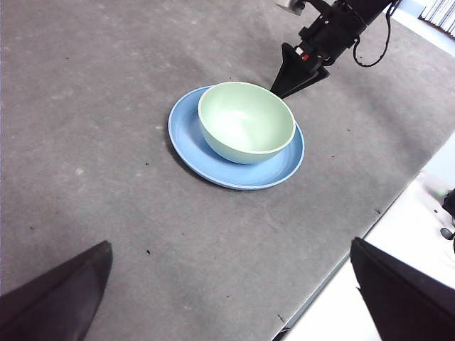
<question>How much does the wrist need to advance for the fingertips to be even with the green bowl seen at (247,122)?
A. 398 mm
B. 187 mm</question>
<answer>A.</answer>
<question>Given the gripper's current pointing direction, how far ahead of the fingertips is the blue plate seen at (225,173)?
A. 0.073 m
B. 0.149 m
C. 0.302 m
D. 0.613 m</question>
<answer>C.</answer>
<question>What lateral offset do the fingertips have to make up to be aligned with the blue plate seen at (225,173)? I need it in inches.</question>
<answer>0.5 in left</answer>
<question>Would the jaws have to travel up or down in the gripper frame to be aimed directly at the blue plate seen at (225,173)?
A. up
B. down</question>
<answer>B.</answer>
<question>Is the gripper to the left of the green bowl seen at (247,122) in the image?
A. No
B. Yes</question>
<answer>B.</answer>
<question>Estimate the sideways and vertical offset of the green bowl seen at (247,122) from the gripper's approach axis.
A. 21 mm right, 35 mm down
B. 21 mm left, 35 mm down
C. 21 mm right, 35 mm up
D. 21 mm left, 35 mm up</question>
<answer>A.</answer>
